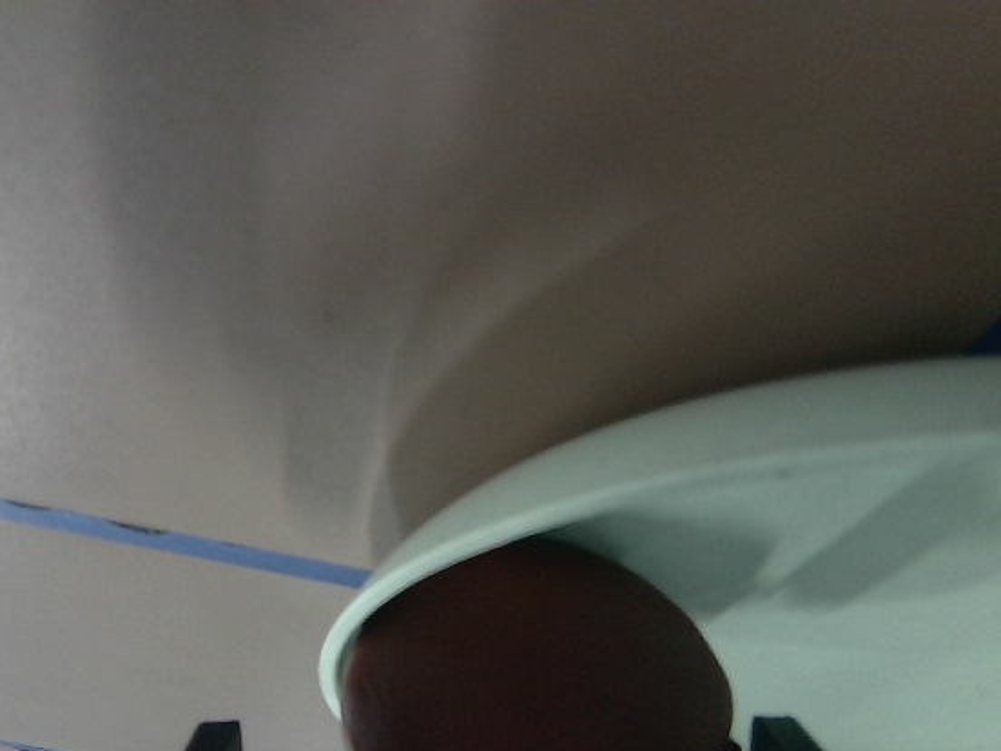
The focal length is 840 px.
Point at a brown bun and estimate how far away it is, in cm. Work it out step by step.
Pixel: (532, 681)
Edges: (343, 678), (726, 678)
Size in pixels = 726 − 343 = 383 px
Actual size ≈ 6.1 cm
Distance from the camera = focal length × actual size ÷ size in pixels = 840 × 6.1 ÷ 383 = 13.4 cm
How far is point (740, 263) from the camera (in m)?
0.10
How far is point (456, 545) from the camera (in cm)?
10.1
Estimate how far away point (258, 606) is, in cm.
19.8
